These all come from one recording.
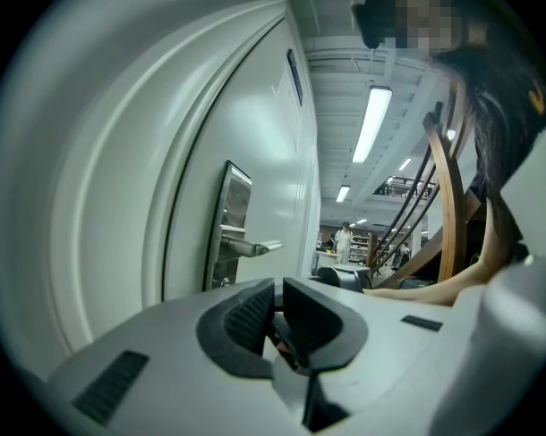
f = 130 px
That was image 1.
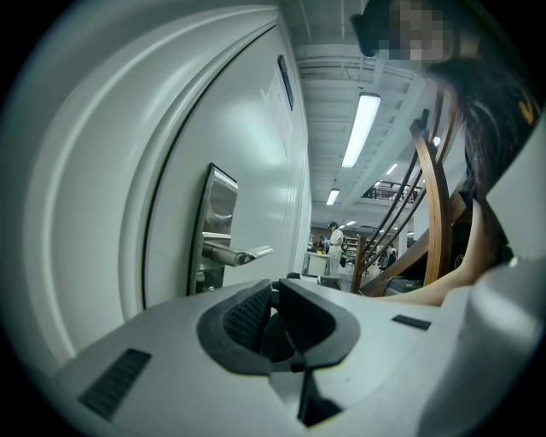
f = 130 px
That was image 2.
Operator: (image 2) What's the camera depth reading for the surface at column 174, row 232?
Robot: Around 13.2 centimeters
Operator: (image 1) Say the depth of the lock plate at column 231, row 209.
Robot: Around 20.9 centimeters
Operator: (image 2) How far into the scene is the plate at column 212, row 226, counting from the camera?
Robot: Around 17.9 centimeters
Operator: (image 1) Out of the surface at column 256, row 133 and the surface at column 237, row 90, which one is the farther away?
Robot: The surface at column 256, row 133
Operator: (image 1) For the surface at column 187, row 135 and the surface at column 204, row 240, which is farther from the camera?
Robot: The surface at column 204, row 240
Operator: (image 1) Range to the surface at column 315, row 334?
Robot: Around 6.8 centimeters
